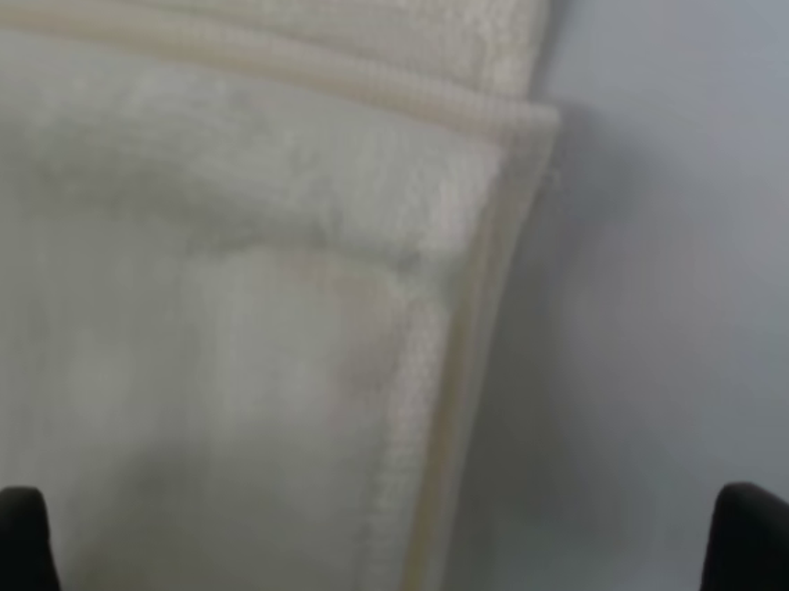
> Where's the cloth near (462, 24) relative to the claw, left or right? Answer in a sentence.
Relative to the gripper, the cloth near (462, 24) is on the right.
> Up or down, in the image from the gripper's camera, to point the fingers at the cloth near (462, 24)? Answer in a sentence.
In my own camera frame, to point at the cloth near (462, 24) I have to go up.
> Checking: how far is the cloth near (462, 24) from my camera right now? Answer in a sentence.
Relative to the camera, the cloth near (462, 24) sits at a depth of 0.113m.
